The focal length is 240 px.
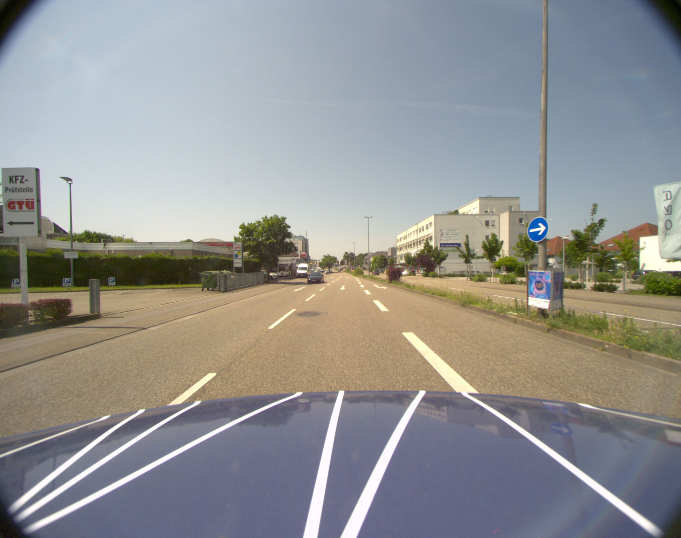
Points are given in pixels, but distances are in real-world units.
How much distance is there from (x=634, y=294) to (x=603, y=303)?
394cm

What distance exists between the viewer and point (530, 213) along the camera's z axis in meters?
52.5

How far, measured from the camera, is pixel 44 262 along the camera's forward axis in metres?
18.9

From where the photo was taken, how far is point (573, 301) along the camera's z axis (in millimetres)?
13009

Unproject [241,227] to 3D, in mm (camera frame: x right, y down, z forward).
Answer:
(-11390, -5022, 27170)

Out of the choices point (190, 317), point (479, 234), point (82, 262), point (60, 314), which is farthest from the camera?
point (479, 234)

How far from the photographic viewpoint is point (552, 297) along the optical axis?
5330 millimetres

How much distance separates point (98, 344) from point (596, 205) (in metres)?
25.2

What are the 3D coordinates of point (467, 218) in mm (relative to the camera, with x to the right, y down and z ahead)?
(29199, -12355, 55540)

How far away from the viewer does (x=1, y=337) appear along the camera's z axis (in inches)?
218

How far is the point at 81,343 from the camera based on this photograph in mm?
5694

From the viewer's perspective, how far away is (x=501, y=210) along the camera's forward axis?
183 ft

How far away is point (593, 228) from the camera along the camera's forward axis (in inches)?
628

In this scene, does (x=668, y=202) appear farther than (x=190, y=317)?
Yes

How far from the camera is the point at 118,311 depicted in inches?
385

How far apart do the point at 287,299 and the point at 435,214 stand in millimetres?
50665

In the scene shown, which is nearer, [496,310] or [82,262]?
[496,310]

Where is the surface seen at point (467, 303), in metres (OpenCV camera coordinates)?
(4.55, 1.16, 8.64)

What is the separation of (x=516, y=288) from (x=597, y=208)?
7.29 meters

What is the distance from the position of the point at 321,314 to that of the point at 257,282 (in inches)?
649

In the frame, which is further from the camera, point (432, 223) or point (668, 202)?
point (432, 223)

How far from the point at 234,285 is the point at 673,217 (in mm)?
26658

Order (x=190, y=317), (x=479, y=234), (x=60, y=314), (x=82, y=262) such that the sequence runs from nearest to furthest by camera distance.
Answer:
(x=60, y=314)
(x=190, y=317)
(x=82, y=262)
(x=479, y=234)
